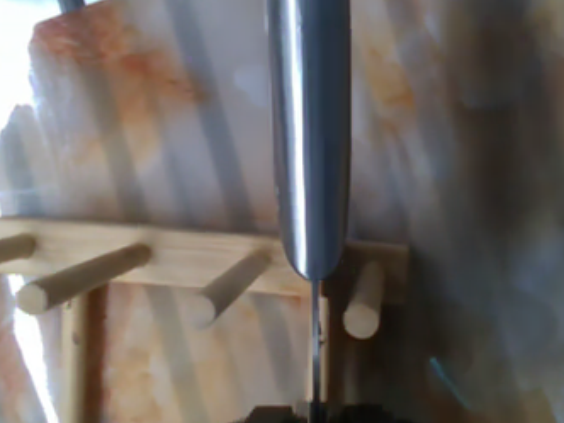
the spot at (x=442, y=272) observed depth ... 29 cm
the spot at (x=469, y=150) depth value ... 28 cm
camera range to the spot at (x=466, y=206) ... 28 cm
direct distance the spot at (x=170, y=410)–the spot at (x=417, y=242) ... 12 cm
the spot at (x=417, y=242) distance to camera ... 29 cm
